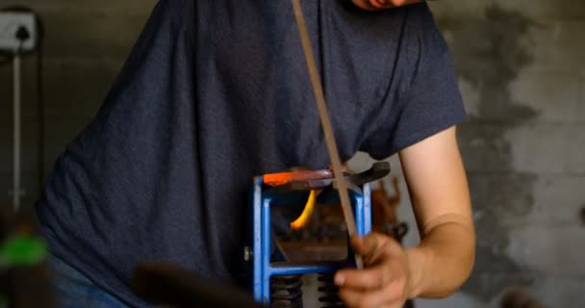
| the orange glowing metal distance to camera | 185 cm |
| camera-to-point at (111,224) distance | 198 cm |
| Distance (the point at (111,224), the orange glowing metal at (295,176)) | 32 cm |
| the point at (244,73) camera distance | 199 cm |
